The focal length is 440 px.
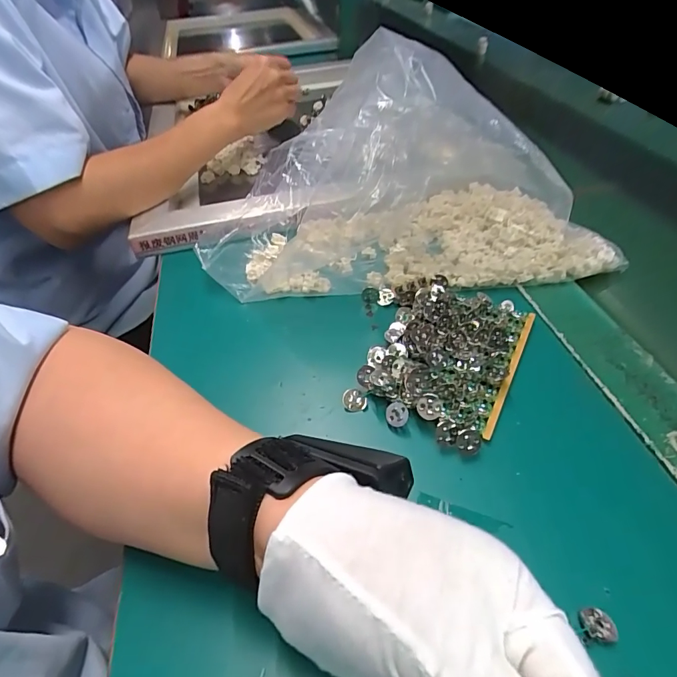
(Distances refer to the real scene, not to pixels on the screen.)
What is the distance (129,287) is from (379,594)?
573 millimetres

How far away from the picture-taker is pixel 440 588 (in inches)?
5.19

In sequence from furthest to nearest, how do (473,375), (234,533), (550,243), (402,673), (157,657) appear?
1. (550,243)
2. (473,375)
3. (157,657)
4. (234,533)
5. (402,673)

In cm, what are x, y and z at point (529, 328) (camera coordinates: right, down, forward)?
(14.5, -0.7, 33.6)

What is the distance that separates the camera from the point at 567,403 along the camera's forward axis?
11.38 inches

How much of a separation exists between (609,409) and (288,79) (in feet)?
1.71

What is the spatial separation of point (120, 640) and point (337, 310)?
253 mm

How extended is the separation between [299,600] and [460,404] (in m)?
0.17

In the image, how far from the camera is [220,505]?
0.559 feet

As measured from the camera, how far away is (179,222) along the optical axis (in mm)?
430

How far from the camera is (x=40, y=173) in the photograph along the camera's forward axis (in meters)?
0.38

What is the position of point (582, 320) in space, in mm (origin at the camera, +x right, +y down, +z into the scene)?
(190, -14, 344)

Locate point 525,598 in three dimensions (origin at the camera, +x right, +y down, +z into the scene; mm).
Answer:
(60, 83, 140)

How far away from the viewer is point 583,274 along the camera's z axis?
0.38m

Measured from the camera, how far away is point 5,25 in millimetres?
376

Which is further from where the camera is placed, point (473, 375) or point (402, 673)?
point (473, 375)

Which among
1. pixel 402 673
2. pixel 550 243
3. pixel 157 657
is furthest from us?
pixel 550 243

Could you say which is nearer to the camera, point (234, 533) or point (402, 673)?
point (402, 673)

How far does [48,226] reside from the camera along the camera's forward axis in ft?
1.34

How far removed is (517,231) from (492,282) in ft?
0.21

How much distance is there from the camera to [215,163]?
57.1cm

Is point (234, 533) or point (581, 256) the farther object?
point (581, 256)

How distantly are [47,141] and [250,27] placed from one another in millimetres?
1493
